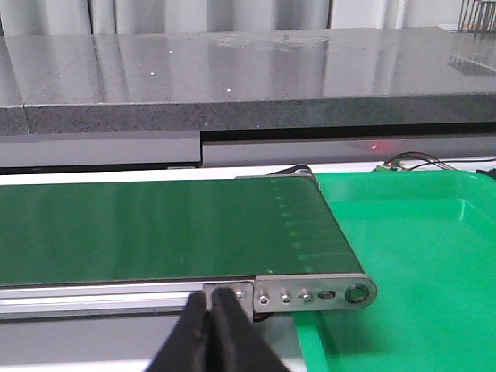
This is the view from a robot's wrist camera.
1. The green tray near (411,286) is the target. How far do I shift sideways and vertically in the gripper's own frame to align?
Move 6.7 inches to the right and 5.0 inches down.
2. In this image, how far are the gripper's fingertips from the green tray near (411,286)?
Estimated at 12.4 inches.
